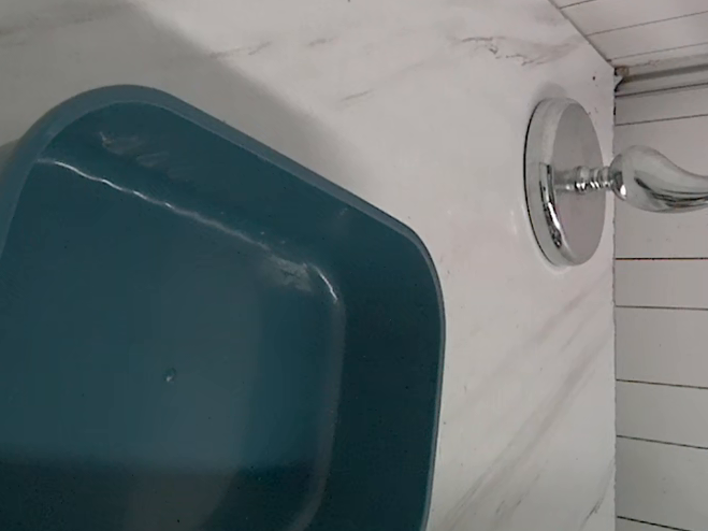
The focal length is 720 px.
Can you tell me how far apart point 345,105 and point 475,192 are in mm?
176

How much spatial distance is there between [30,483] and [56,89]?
140 millimetres

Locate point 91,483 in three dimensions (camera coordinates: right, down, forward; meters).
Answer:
(-0.104, 0.078, 0.297)

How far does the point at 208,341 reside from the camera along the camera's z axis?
1.133 feet

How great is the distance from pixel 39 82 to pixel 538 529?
547mm

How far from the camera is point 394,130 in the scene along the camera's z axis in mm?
483

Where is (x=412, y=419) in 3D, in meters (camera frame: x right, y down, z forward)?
(0.030, 0.073, 0.396)

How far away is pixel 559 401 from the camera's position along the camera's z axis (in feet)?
2.306

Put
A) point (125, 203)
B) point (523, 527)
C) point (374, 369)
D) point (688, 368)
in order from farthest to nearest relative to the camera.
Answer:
point (688, 368), point (523, 527), point (374, 369), point (125, 203)

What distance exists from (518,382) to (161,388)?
38.2cm

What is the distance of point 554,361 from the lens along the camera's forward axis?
0.700 meters

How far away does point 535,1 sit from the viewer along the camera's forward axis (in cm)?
67.7

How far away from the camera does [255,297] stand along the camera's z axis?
36.9 centimetres

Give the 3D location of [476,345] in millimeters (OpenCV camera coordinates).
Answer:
(94, 53, 572)

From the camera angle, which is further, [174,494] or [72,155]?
[174,494]

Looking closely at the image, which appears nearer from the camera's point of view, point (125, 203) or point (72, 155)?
point (72, 155)

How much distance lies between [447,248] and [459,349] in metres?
0.071

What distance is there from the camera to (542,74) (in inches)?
27.21

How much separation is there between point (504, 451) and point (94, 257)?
0.411 meters

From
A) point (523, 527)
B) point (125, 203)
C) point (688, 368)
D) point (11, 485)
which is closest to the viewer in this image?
point (11, 485)

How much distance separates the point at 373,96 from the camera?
462 millimetres

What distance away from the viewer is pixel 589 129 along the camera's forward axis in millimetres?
723

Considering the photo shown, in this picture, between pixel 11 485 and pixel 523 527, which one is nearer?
pixel 11 485
